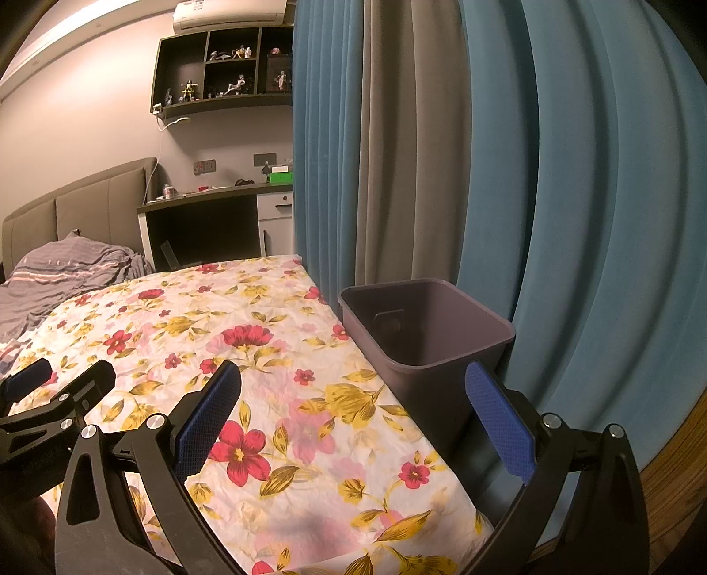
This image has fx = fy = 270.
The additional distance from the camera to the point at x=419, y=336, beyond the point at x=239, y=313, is 104 mm.
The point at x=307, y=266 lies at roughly 1355 mm from the camera.
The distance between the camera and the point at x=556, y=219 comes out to 267 mm.
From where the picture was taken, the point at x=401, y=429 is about 265 mm away.
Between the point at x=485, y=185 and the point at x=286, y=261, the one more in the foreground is the point at x=485, y=185.
